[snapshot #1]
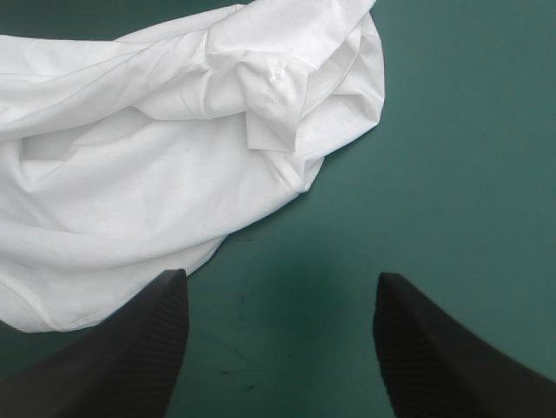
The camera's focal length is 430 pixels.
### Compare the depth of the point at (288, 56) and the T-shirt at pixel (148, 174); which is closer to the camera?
point at (288, 56)

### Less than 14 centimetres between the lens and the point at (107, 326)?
yep

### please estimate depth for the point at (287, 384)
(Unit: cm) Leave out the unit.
27.5

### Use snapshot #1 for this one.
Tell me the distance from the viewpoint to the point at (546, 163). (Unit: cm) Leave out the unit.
28.8

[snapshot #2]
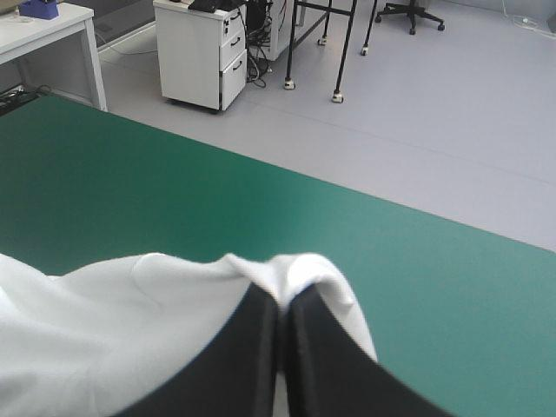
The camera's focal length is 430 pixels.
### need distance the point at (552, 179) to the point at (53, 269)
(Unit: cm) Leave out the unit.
262.8

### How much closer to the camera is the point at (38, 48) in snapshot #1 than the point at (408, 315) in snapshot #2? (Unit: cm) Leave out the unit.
35.5

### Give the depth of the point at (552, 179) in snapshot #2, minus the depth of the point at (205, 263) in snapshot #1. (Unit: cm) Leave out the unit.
217.3

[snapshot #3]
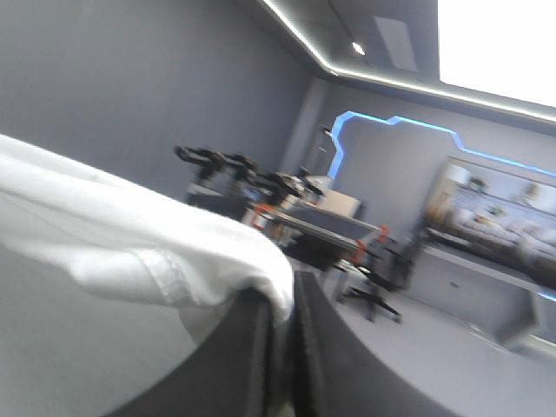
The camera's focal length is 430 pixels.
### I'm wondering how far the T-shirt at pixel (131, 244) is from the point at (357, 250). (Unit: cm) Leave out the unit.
269.7

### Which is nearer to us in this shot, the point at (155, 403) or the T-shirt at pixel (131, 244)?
point at (155, 403)

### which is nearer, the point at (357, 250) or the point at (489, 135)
point at (357, 250)

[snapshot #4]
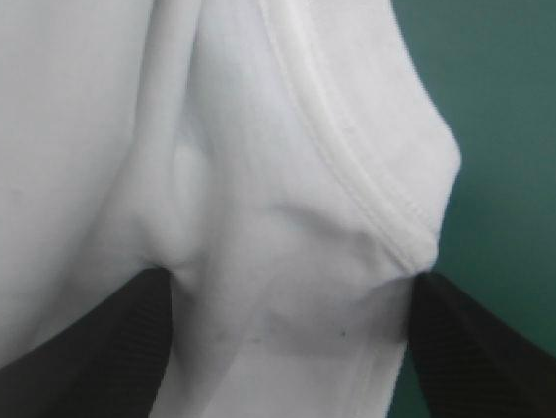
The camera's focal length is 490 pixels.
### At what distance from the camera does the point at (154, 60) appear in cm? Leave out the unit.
10.5

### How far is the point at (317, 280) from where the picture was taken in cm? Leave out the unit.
12.0

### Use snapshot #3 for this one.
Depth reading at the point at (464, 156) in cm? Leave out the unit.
374.3

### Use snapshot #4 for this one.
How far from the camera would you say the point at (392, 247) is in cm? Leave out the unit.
11.5

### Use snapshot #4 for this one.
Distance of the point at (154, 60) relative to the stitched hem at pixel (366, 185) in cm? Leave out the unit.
5.5

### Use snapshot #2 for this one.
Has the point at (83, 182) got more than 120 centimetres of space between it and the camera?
nope

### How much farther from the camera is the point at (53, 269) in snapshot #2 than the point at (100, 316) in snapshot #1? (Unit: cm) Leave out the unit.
38.4

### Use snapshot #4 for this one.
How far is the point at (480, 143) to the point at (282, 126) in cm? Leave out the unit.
4.5

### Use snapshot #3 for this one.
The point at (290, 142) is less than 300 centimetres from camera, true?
nope

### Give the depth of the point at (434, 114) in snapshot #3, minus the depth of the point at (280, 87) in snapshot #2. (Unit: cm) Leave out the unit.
77.3

